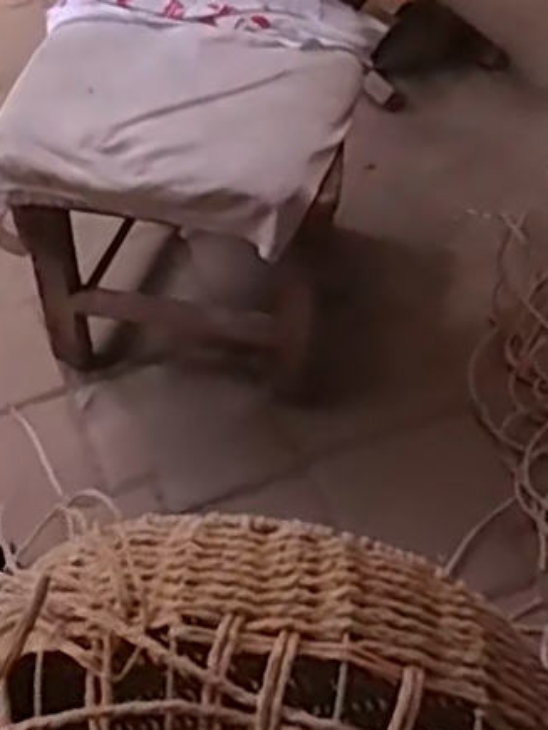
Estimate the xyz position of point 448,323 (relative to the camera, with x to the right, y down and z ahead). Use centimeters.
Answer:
(20.6, -5.1, 121.6)

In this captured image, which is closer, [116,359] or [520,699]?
[520,699]

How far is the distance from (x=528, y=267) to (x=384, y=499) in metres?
0.38

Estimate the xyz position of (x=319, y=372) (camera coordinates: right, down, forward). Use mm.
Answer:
(51, 7, 1175)

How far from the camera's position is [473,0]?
1.62 m

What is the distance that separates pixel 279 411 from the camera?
44.86 inches

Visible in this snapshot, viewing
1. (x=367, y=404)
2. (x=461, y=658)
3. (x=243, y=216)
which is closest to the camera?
(x=461, y=658)

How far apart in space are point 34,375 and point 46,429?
0.07 m

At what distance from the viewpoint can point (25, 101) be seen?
0.98 meters

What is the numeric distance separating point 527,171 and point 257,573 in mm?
1110

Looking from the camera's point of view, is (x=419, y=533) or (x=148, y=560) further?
(x=419, y=533)

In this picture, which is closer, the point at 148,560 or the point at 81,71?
the point at 148,560

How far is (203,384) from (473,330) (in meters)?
0.33

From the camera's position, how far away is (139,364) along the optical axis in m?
1.21

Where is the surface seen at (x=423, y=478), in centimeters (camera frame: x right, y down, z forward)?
(15.0, 11.3, 105.2)

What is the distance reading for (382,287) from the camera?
1.27 m

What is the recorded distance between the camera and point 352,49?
3.285 feet

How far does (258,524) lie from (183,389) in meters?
0.71

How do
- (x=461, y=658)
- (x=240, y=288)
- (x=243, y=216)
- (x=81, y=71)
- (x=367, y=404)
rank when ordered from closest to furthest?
(x=461, y=658)
(x=243, y=216)
(x=81, y=71)
(x=367, y=404)
(x=240, y=288)

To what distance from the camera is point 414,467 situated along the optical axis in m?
1.06

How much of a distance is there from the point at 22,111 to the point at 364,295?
49.1 cm

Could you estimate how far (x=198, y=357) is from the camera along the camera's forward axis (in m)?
1.18

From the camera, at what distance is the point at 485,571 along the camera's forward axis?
1.02 m
